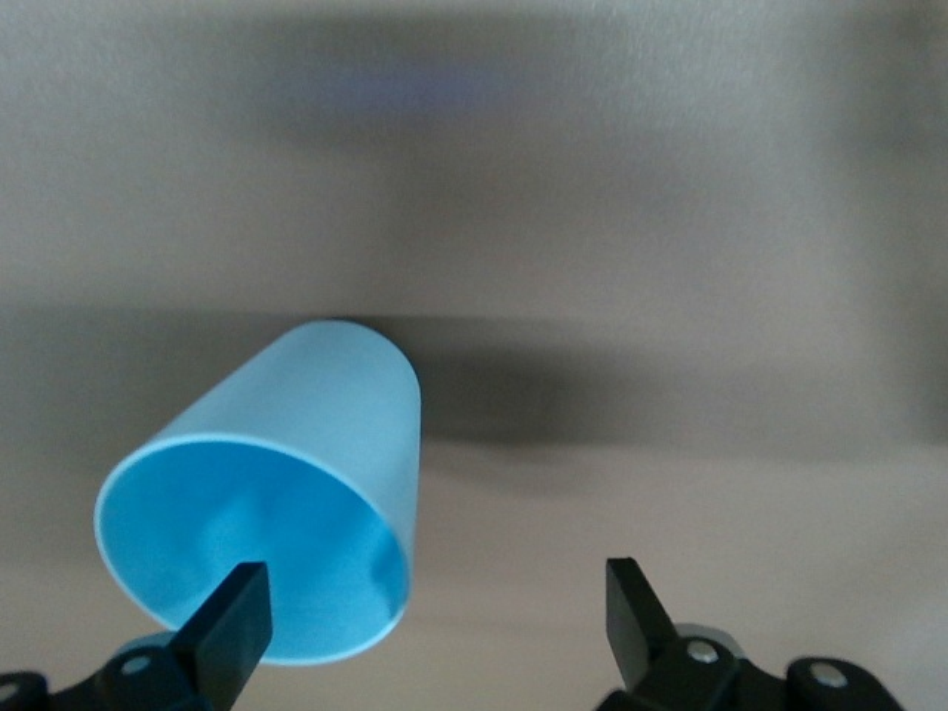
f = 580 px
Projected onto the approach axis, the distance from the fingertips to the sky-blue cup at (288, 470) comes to 4.5 centimeters.
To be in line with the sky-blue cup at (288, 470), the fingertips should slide 5.7 centimeters left.
